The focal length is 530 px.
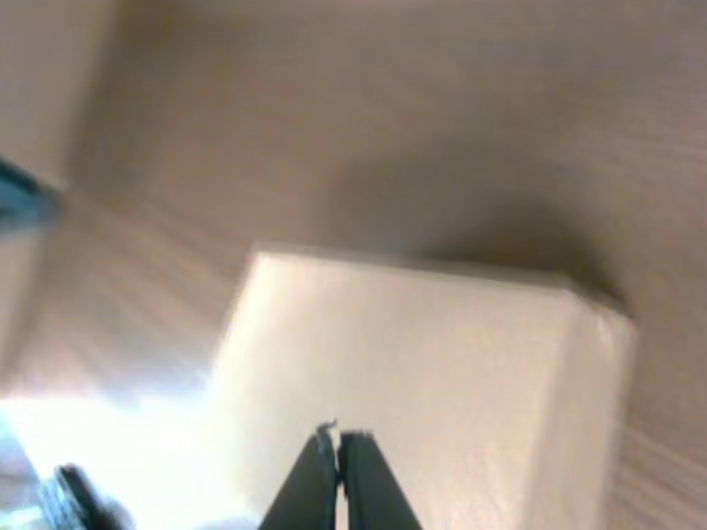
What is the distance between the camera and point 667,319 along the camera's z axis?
0.882 feet

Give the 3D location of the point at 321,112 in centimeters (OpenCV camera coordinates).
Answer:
(-2.9, -13.9, 47.5)

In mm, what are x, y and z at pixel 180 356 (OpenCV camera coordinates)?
(-180, 95, 543)

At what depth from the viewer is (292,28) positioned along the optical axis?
1.744 feet

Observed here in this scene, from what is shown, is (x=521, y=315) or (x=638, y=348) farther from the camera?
(x=638, y=348)

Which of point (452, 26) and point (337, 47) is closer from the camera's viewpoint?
point (452, 26)

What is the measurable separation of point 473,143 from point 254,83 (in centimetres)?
28.9

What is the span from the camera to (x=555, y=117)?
1.080 ft

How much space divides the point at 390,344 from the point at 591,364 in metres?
0.088

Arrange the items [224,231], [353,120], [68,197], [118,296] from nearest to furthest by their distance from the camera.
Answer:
[353,120], [224,231], [118,296], [68,197]

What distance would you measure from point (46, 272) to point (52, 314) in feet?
0.309

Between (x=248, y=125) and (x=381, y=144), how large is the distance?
7.49 inches

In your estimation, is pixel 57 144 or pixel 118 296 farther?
pixel 57 144

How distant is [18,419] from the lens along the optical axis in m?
0.799

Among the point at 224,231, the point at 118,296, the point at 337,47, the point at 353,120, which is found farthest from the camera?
the point at 118,296

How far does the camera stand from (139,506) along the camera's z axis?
0.537 m

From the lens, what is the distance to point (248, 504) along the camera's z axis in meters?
0.283

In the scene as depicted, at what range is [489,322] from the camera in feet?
0.711

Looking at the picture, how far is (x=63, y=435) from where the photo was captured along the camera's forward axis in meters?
0.685

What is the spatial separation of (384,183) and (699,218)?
212 millimetres

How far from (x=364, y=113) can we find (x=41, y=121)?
659mm

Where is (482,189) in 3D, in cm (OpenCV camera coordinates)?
(8.6, -5.0, 35.2)

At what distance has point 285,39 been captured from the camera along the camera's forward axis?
0.534 metres
